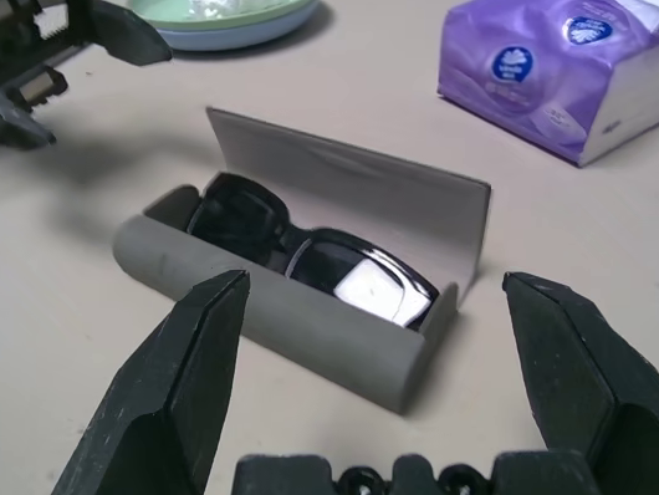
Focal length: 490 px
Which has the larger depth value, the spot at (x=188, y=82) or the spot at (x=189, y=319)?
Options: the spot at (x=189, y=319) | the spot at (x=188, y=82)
the spot at (x=188, y=82)
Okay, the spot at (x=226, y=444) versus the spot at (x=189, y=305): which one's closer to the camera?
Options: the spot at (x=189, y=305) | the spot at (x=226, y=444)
the spot at (x=189, y=305)
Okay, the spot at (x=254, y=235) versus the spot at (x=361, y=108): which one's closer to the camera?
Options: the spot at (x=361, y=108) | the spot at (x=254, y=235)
the spot at (x=254, y=235)
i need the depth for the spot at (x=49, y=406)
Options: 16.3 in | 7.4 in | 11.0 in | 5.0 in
7.4 in
